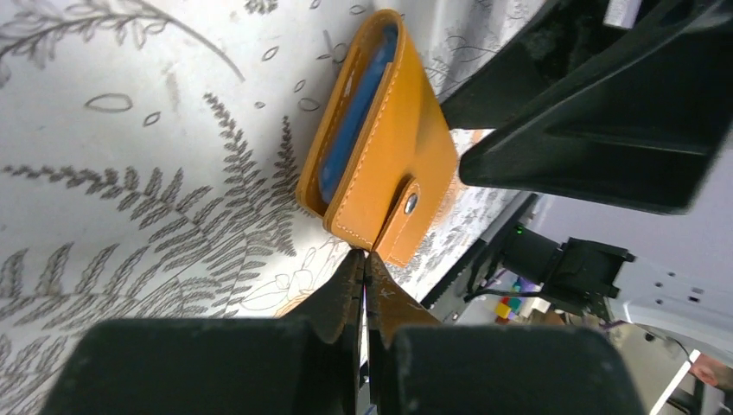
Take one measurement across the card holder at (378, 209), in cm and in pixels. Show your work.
Actual size ≈ 6.9 cm
Edges: (349, 242), (420, 62)
Apparent size = √((420 - 349)² + (242 - 62)²) = 193 px
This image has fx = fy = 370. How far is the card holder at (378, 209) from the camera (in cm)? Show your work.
Distance from the camera = focal length · actual size / apparent size = 370 · 6.9 / 193 = 13.2 cm
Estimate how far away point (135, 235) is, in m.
0.097
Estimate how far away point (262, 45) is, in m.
0.102
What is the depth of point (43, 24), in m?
0.066
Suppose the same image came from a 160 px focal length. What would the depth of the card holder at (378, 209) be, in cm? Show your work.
Distance from the camera = focal length · actual size / apparent size = 160 · 6.9 / 193 = 5.7 cm
